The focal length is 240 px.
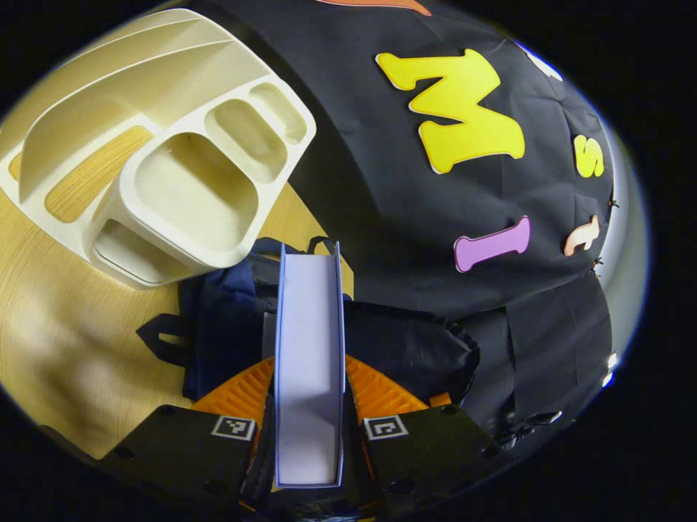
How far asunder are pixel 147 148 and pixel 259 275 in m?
0.223

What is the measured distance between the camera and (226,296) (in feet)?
0.762

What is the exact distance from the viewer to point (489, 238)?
580 mm

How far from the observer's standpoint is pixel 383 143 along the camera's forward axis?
0.412m

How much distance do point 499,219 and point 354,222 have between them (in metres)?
0.424

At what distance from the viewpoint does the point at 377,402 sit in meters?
0.085

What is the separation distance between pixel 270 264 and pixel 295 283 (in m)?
0.184

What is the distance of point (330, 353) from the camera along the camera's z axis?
0.355 ft

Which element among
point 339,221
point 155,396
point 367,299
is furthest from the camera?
point 367,299

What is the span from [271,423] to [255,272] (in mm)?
231

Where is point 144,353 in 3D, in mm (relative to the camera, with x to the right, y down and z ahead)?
(-195, 106, 140)

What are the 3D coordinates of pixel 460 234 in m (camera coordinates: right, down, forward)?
(0.319, -0.083, 0.589)

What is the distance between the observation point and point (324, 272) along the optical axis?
0.135m

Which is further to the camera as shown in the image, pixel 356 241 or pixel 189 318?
pixel 356 241

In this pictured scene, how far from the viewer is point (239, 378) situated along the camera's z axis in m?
0.097

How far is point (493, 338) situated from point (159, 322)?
3.233 ft

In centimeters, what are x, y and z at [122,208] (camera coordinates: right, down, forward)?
(-11.1, -3.2, 6.9)

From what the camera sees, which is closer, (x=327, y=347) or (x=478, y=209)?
(x=327, y=347)

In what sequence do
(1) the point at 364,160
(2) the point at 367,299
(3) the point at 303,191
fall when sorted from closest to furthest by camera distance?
(1) the point at 364,160, (3) the point at 303,191, (2) the point at 367,299

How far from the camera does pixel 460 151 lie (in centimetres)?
41.4

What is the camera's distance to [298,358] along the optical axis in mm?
104

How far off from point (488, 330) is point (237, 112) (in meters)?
0.970

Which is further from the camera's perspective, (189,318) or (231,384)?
(189,318)
